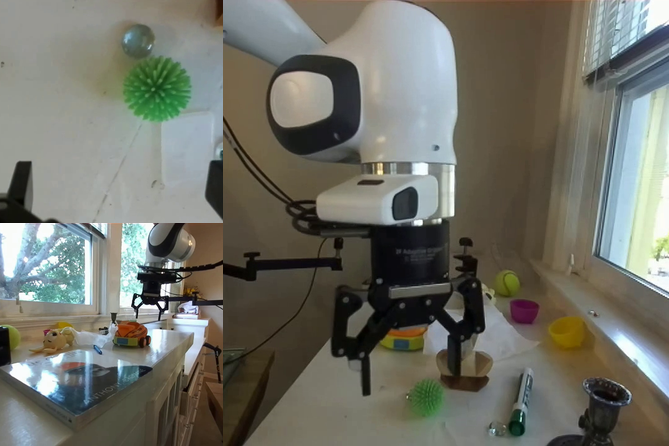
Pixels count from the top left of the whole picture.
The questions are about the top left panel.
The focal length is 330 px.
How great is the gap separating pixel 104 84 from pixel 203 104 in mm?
69

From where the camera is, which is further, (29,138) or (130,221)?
(130,221)

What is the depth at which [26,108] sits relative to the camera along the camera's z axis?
201 millimetres

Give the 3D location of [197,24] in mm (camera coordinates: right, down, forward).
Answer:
(50, -52, 210)

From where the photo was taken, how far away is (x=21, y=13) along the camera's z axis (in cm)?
18.2

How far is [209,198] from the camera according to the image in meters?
0.165

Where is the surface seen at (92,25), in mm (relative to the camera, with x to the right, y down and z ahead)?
(-12, -50, 195)

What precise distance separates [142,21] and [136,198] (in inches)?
4.89

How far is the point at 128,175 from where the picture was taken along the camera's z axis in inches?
9.21

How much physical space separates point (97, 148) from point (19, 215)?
0.119 metres

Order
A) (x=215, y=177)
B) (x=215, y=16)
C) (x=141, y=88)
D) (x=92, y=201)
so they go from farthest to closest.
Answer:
(x=92, y=201) → (x=215, y=16) → (x=141, y=88) → (x=215, y=177)

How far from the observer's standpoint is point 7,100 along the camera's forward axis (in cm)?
19.6

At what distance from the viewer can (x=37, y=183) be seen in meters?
0.219

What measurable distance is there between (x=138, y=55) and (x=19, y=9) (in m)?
0.076

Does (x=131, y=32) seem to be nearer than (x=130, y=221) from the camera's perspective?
Yes

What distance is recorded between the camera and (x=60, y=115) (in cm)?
20.8

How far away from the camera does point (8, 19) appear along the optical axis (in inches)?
7.15
